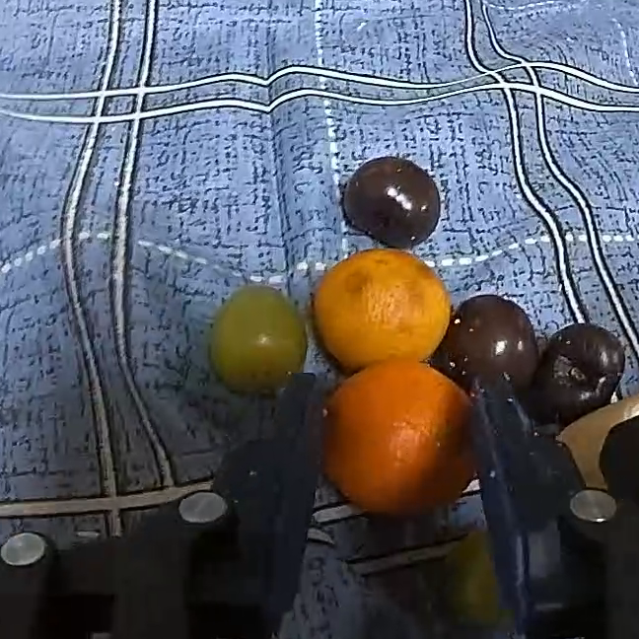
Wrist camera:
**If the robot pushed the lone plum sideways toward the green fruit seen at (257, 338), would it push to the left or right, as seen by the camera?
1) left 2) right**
1)

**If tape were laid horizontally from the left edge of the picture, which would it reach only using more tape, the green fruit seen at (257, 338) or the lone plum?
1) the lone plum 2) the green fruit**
1)

